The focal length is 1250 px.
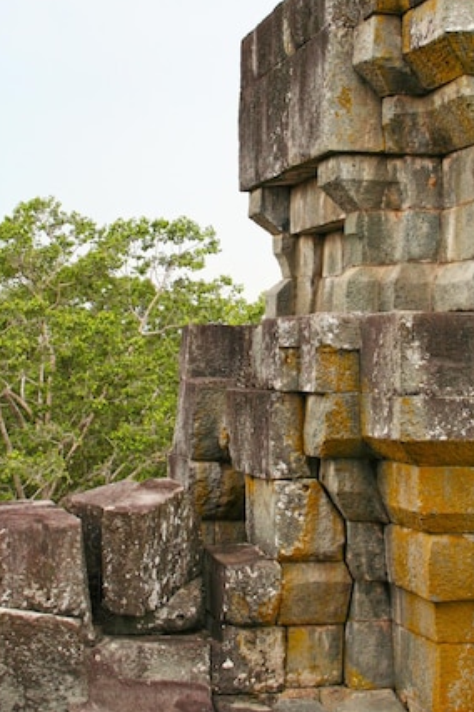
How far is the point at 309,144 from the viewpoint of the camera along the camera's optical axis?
6.11 m

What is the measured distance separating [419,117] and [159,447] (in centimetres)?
1390

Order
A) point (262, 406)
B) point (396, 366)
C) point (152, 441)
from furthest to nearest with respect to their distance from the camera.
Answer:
point (152, 441)
point (262, 406)
point (396, 366)

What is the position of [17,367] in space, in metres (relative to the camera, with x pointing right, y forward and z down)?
(-3.37, 19.23, 0.18)

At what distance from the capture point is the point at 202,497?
713 centimetres

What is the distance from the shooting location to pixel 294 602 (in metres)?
5.83

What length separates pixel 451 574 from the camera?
5.19 meters

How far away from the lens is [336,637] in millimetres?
5925

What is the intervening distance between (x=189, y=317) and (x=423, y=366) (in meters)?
15.6

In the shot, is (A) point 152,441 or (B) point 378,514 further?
(A) point 152,441

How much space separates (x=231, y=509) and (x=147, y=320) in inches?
538

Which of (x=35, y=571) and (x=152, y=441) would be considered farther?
(x=152, y=441)

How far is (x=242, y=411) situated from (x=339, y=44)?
1.91 metres

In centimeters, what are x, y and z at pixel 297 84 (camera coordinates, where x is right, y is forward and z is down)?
(31, 629, -139)

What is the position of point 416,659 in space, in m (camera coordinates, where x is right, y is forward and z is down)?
(0.79, 5.54, 1.33)

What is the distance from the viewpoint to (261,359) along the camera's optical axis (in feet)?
20.6

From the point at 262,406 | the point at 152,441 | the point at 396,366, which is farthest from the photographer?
the point at 152,441

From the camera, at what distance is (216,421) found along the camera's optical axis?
7172mm

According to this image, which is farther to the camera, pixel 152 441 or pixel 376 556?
pixel 152 441

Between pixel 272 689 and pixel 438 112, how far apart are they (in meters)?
2.76

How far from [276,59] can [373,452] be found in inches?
93.7

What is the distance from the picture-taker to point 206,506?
23.4ft

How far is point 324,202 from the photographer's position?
255 inches
